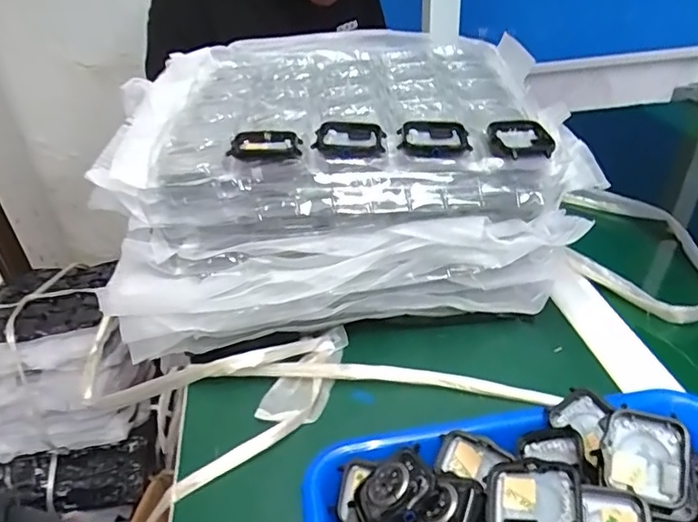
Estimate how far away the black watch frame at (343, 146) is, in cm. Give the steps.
Edges: (311, 146), (385, 149)
Actual size ≈ 5.0 cm
Apparent size = √((385 − 311)² + (149 − 146)²) = 74 px
Focal length ≈ 540 px
Distance = focal length × actual size ÷ apparent size = 540 × 5.0 ÷ 74 = 36.5 cm
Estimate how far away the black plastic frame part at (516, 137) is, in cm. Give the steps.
Edges: (489, 143), (554, 140)
Actual size ≈ 4.4 cm
Apparent size = √((554 − 489)² + (143 − 140)²) = 65 px
Distance = focal length × actual size ÷ apparent size = 540 × 4.4 ÷ 65 = 36.6 cm
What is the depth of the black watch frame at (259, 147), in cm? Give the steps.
Edges: (226, 153), (301, 151)
Actual size ≈ 5.1 cm
Apparent size = √((301 − 226)² + (153 − 151)²) = 75 px
Distance = focal length × actual size ÷ apparent size = 540 × 5.1 ÷ 75 = 36.7 cm
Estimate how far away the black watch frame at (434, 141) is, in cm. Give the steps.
Edges: (398, 146), (471, 146)
Actual size ≈ 5.0 cm
Apparent size = 471 − 398 = 73 px
Distance = focal length × actual size ÷ apparent size = 540 × 5.0 ÷ 73 = 37.0 cm
